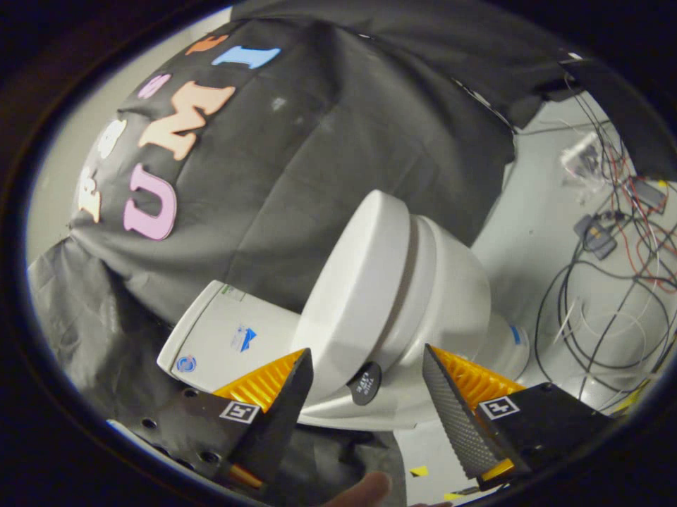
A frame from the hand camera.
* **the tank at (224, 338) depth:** 17.8 inches
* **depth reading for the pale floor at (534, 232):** 17.9 inches
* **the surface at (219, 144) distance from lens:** 25.0 inches
